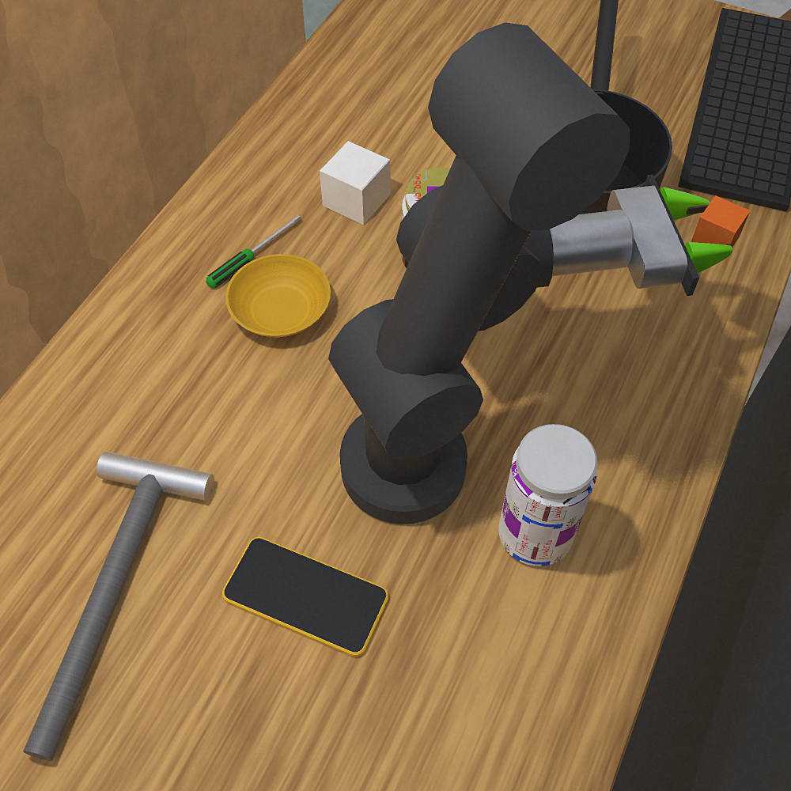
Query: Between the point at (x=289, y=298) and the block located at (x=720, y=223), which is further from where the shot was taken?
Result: The point at (x=289, y=298).
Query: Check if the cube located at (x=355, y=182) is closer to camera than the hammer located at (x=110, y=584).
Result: No.
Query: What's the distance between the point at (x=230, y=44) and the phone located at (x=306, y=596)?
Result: 1047 millimetres.
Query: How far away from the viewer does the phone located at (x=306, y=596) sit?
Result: 869 millimetres.
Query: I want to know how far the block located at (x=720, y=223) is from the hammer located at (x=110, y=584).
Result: 646 millimetres.
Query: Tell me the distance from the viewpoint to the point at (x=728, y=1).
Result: 2845 millimetres.
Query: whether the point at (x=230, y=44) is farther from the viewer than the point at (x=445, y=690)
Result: Yes.
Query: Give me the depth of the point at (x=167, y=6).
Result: 1374 millimetres.
